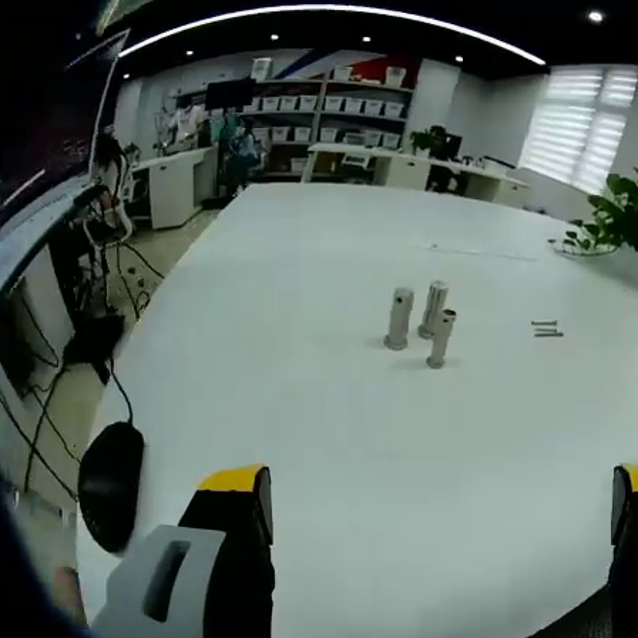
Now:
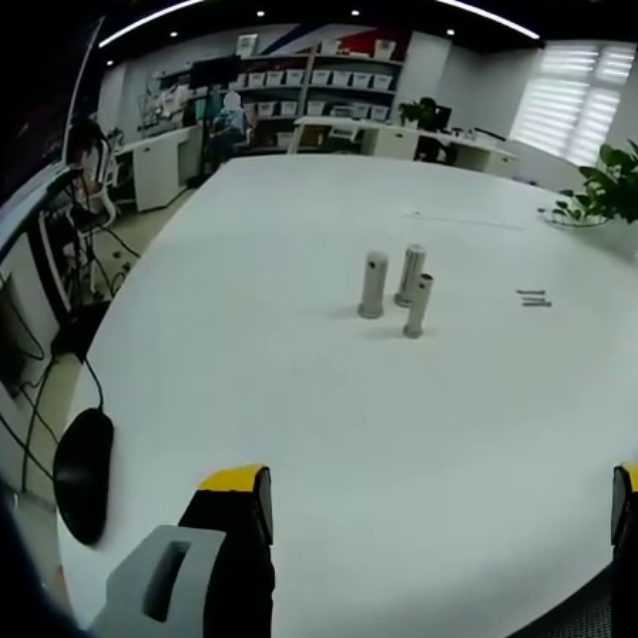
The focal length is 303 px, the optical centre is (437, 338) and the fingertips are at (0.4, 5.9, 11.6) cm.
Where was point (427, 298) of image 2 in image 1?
[450, 331]
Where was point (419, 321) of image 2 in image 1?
[442, 352]
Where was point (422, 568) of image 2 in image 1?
[430, 586]
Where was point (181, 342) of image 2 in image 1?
[202, 367]
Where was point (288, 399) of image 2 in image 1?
[310, 422]
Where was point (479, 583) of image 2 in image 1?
[486, 599]
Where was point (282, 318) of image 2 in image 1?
[307, 347]
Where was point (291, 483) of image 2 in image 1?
[306, 499]
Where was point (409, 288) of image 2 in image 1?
[432, 321]
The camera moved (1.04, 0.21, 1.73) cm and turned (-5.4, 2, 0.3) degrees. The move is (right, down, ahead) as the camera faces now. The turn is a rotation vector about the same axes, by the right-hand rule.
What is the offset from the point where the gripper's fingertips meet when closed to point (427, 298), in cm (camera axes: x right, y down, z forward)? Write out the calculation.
Match in image 1: (450, 331)
Lens distortion: small
With the camera's turn undone = (450, 331) rotated by (5.4, -2, -0.3) degrees = (439, 302)
Parallax in x = 439 - 427 = 12 px
Pixels from centre = 439 - 437 = 2 px
Depth = (focal length * move right - pixels from centre * move ahead) / parallax = (303 * 1.04 - 2 * 1.73) / 12 = (315.12 - 3.46) / 12 = 311.66 / 12 = 26.0 cm
Right of the camera = (x - centre x) * depth / focal length = (427 - 437) * 26.0 / 303 = -0.9 cm
Down from the camera = (y - centre y) * depth / focal length = (298 - 338) * 26.0 / 303 = -3.4 cm
Offset = (right, down, depth) - fingertips = (-0.9, -3.4, 26.0) - (0.4, 5.9, 11.6) = (-1.3, -9.3, 14.4) cm
If I closed now, would that point be between the fingertips? no
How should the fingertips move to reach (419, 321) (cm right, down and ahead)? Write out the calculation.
Match in image 1: (442, 352)
Lens distortion: small
With the camera's turn undone = (442, 352) rotated by (5.4, -2, -0.3) degrees = (431, 323)
Parallax in x = 431 - 419 = 12 px
Pixels from centre = 431 - 437 = -6 px
Depth = (focal length * move right - pixels from centre * move ahead) / parallax = (303 * 1.04 - (-6) * 1.73) / 12 = (315.12 - (-10.38)) / 12 = 325.5 / 12 = 27.1 cm
Right of the camera = (x - centre x) * depth / focal length = (419 - 437) * 27.1 / 303 = -1.6 cm
Down from the camera = (y - centre y) * depth / focal length = (321 - 338) * 27.1 / 303 = -1.5 cm
Offset = (right, down, depth) - fingertips = (-1.6, -1.5, 27.1) - (0.4, 5.9, 11.6) = (-2.0, -7.4, 15.5) cm
If I closed now, would that point be between the fingertips? no
